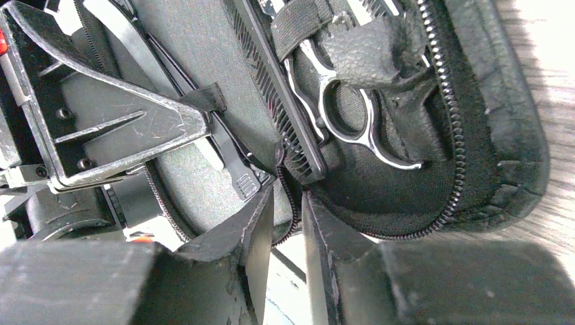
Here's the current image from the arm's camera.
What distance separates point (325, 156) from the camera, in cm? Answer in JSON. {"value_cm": 12.3}
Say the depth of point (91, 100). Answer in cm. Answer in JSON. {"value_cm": 16.0}
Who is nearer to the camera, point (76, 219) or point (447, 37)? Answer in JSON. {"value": "point (447, 37)"}
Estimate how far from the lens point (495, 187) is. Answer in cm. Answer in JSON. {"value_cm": 7.0}
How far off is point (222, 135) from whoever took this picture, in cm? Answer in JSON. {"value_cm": 15.4}
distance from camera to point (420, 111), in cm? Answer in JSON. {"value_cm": 7.5}
